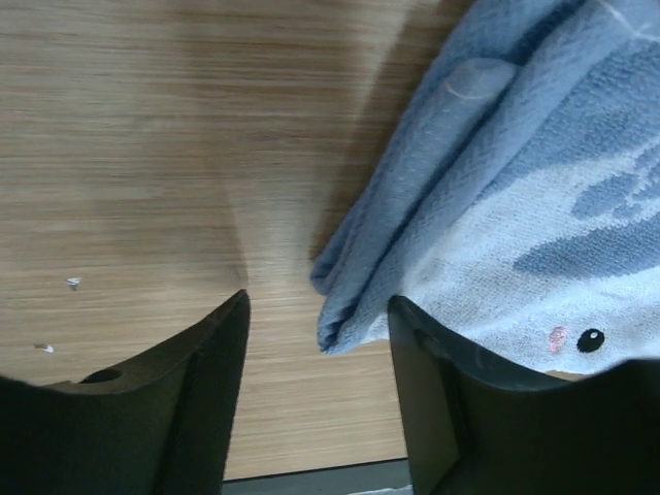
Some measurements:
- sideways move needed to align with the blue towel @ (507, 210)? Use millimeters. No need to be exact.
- right 56 millimeters
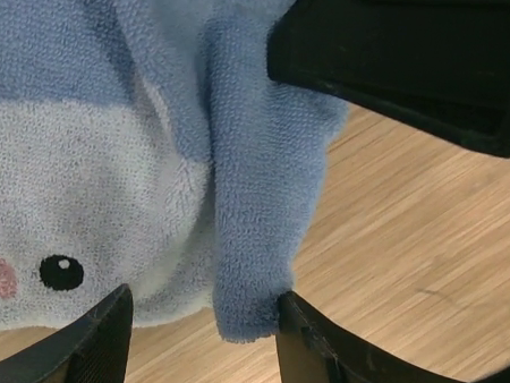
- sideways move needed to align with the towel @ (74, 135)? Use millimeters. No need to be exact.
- left 39 millimeters
